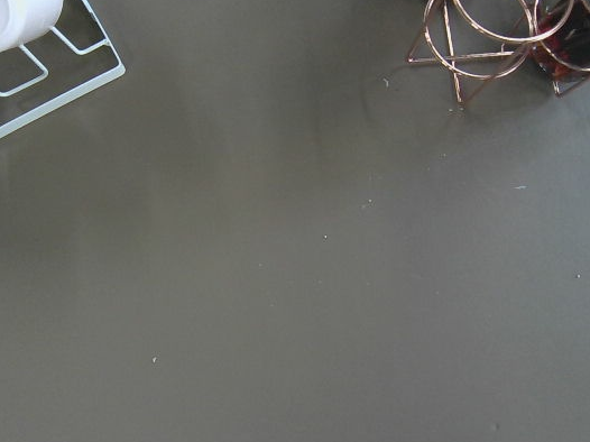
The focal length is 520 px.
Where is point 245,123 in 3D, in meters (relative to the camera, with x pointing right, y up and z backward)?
(-0.041, 0.080, -0.436)

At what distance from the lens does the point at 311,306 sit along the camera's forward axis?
0.417m

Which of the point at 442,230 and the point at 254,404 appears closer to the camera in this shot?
the point at 254,404

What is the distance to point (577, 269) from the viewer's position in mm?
435

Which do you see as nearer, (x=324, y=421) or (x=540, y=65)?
(x=324, y=421)

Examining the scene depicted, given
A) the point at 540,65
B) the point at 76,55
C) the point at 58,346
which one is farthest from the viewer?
the point at 540,65

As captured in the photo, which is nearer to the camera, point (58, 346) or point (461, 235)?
point (58, 346)

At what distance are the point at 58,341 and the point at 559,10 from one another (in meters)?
0.452

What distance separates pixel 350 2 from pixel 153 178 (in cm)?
22.7

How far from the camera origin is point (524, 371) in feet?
1.377

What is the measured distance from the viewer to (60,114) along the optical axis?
42.7 cm

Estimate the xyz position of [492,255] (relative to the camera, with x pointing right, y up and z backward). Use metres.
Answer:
(0.163, -0.028, -0.433)

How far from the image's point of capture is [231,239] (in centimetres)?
42.1

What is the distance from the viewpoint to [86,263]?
1.347 feet

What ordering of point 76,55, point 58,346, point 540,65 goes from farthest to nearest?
point 540,65 → point 76,55 → point 58,346

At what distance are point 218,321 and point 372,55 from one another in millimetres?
258

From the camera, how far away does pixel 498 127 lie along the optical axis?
1.476ft

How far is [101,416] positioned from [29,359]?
71 mm

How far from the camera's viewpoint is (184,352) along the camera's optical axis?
40.5 cm

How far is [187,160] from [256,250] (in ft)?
0.304

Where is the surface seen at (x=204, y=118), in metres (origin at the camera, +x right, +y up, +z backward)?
(-0.075, 0.085, -0.434)

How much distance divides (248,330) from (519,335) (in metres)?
0.220

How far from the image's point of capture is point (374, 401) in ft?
1.341
